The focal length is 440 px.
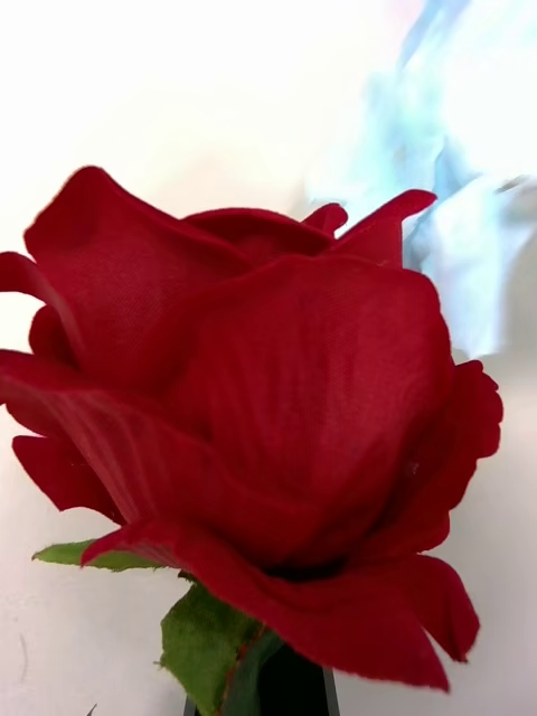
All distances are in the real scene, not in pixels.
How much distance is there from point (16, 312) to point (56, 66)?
9.4cm

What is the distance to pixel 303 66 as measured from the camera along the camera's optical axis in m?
0.17

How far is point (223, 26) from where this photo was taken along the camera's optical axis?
168 mm

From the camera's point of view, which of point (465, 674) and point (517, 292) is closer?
point (465, 674)

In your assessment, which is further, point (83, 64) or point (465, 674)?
point (83, 64)

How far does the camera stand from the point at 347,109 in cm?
16.4

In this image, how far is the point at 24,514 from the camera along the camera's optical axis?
0.403ft

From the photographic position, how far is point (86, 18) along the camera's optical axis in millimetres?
163

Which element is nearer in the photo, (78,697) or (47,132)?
(78,697)

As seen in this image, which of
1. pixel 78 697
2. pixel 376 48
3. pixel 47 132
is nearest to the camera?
pixel 78 697

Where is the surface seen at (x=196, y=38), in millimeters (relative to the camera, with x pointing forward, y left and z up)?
(165, 27, 122)

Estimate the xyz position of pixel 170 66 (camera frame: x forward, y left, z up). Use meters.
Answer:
(0.161, 0.036, 0.109)

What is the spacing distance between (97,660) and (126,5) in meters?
0.22

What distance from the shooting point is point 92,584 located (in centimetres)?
12.0

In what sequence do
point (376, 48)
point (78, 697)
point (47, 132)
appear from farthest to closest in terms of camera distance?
1. point (376, 48)
2. point (47, 132)
3. point (78, 697)

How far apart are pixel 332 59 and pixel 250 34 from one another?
34 millimetres

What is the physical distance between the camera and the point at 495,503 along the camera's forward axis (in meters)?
0.14

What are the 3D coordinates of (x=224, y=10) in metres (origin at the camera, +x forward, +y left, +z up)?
(0.170, 0.016, 0.136)

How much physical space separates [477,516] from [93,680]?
119mm

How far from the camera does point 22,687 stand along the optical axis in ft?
0.37

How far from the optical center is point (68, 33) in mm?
161

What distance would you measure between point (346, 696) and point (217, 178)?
0.16 metres

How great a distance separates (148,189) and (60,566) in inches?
4.72
